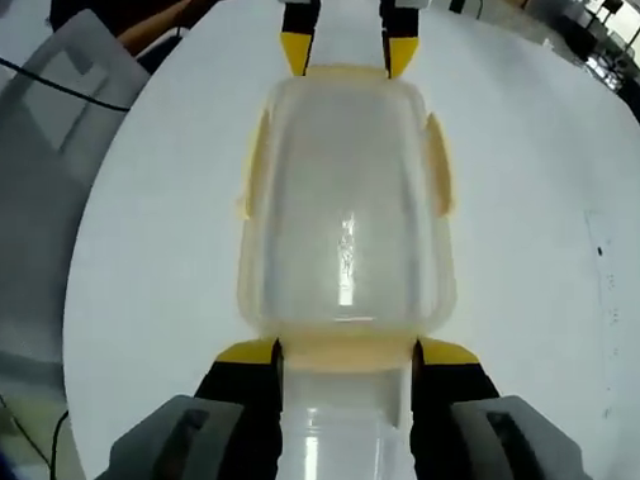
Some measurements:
Question: Tell me if the point at (349, 198) is beyond 100 millimeters from the camera. Yes or no?
Answer: yes

Question: the depth at the latch there near (347, 352) (mm)?
Answer: 115 millimeters

Question: how far is the point at (480, 403) from the latch there near (347, 352) in real life
Report lengths in mm.
Answer: 67 millimeters

Question: Quick one: depth of the point at (505, 43) (mm)?
Answer: 311 millimeters

Question: At what distance from the camera does the point at (406, 281) appear (mm)?
Answer: 176 millimeters

Question: Can you tell if the point at (192, 217) is closer to the camera than the point at (360, 378)? Yes or no?
Answer: no

Question: depth of the point at (426, 290)
Report lengths in mm.
Answer: 176 millimeters

Question: How far off is the point at (480, 403) from whoever took this picture (mm)?
Answer: 56 millimeters

